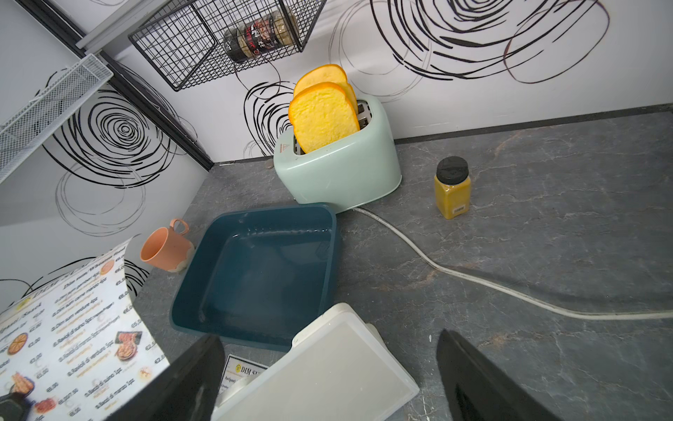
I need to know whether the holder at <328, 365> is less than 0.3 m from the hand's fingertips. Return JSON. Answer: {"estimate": true}
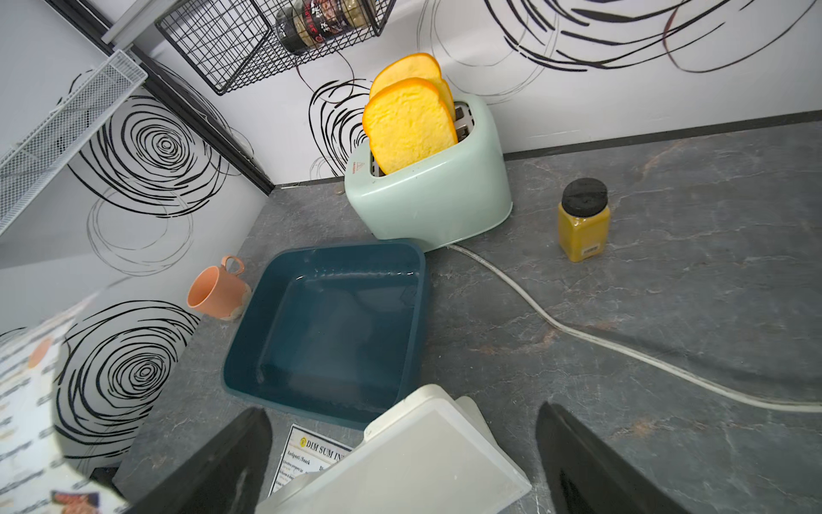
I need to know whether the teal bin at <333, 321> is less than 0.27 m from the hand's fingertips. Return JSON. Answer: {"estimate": false}
